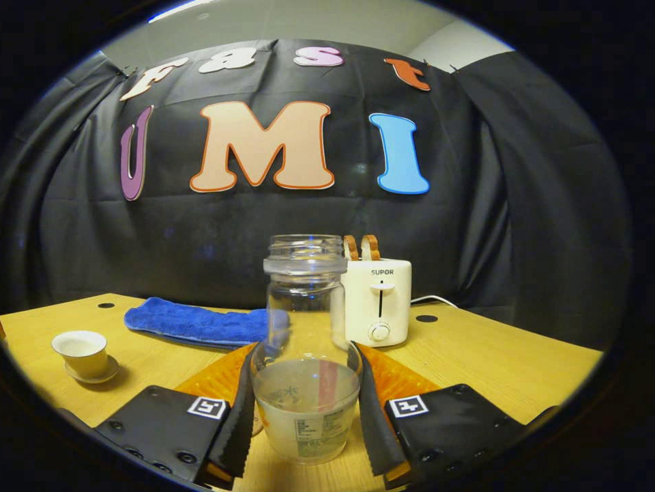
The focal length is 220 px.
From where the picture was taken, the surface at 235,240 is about 18.9 in away.
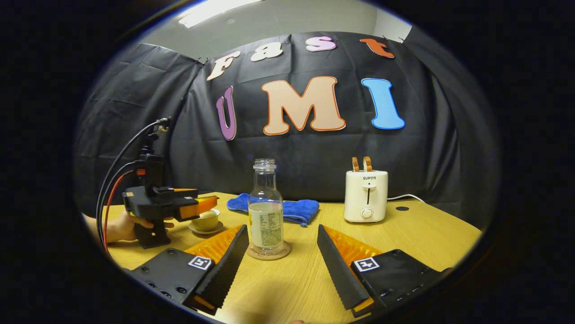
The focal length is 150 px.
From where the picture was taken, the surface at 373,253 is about 3.0 in away.
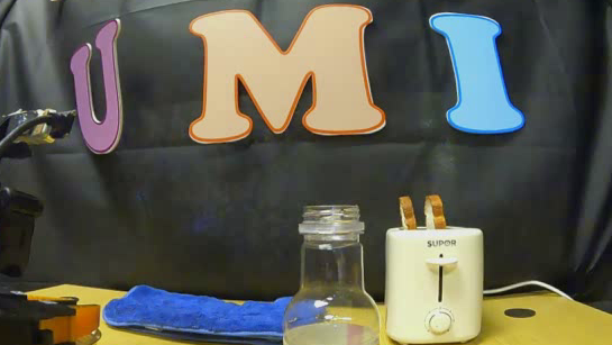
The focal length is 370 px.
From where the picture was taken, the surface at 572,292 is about 22.7 in away.
